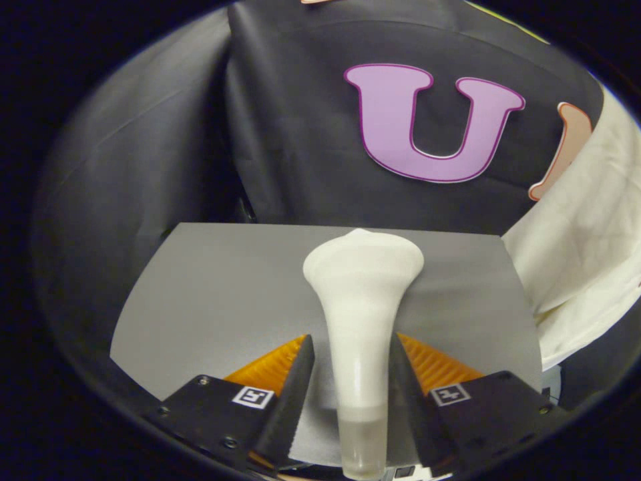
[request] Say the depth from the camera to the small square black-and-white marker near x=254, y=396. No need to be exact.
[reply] 0.06 m.
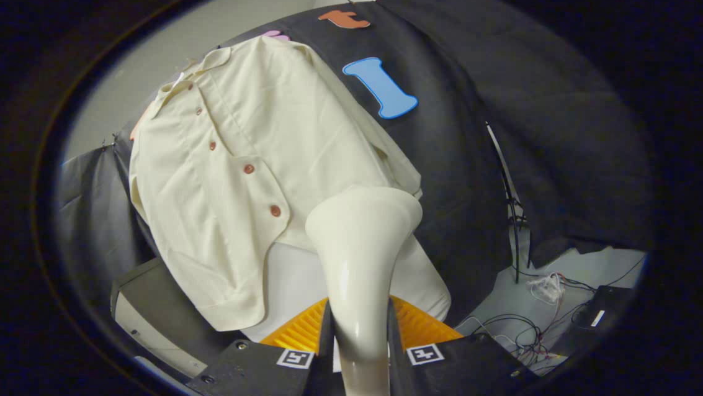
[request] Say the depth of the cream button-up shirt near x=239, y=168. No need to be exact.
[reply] 0.24 m.
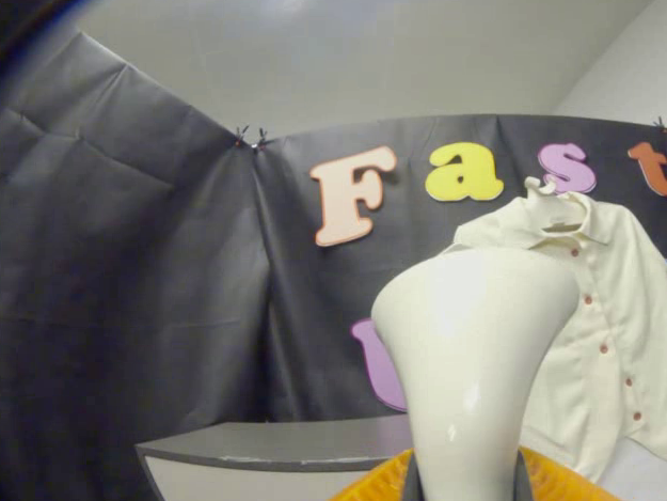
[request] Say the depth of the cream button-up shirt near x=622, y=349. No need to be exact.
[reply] 0.39 m.
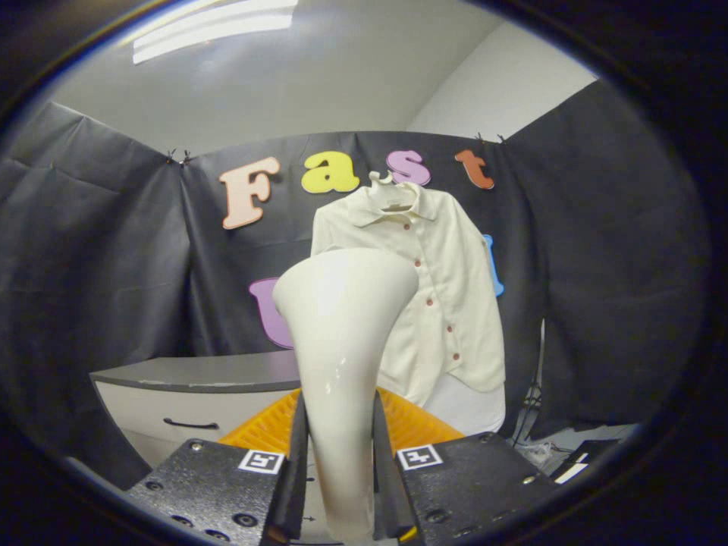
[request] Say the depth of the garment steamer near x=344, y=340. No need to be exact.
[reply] 0.12 m.
